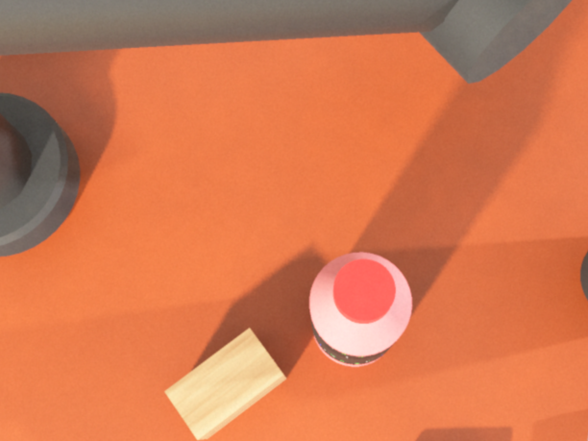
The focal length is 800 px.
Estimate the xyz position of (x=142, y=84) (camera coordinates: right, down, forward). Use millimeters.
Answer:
(-107, -97, 567)

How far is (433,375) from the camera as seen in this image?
1.676ft

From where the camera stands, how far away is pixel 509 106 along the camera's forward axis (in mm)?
553

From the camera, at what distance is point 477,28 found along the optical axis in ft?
1.27

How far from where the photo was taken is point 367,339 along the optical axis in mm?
412

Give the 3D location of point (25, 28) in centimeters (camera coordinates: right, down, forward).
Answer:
(-10.0, -7.1, 29.6)

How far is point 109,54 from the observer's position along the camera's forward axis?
57.4 cm

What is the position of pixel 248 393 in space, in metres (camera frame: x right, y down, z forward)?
(-0.027, 0.101, 0.471)

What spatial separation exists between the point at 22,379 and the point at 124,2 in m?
0.30

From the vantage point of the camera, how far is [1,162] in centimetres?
47.4

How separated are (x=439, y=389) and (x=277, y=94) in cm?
22.6

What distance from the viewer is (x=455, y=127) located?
0.55m

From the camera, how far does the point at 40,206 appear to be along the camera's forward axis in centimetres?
51.1

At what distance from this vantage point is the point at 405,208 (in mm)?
538
